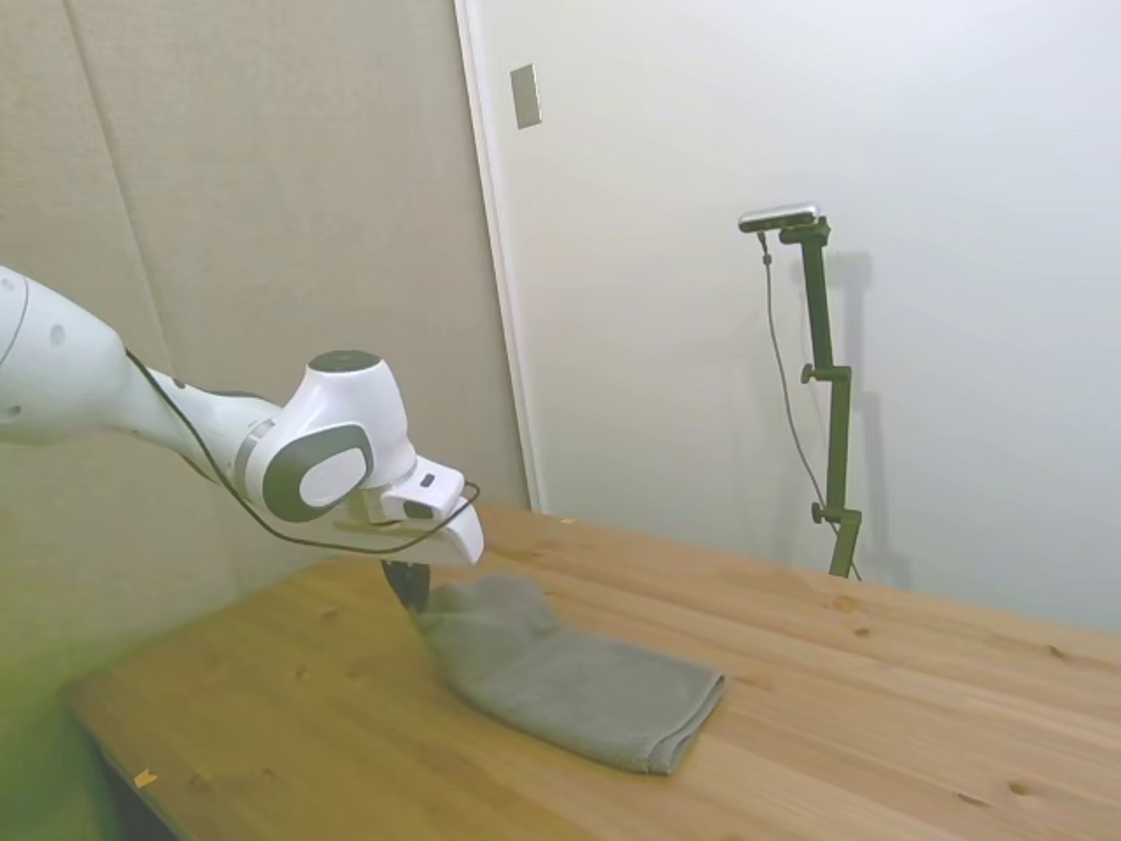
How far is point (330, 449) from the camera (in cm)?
62.7
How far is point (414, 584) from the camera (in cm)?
82.0
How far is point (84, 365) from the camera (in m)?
0.454
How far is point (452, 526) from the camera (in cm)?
73.2
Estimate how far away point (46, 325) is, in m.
0.435
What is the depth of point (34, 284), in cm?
45.5
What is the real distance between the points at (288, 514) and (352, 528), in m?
0.167
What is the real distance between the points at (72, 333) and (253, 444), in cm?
19.7
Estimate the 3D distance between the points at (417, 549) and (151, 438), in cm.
29.0
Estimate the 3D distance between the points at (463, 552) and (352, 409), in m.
0.207
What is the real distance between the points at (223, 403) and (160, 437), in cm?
6.6
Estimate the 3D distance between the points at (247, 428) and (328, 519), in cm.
17.9
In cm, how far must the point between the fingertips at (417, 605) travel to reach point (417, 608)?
1.4
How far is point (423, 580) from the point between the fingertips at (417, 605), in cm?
5.0
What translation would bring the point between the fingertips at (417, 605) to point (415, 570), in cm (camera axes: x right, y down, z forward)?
0.9, -5.5, -5.1
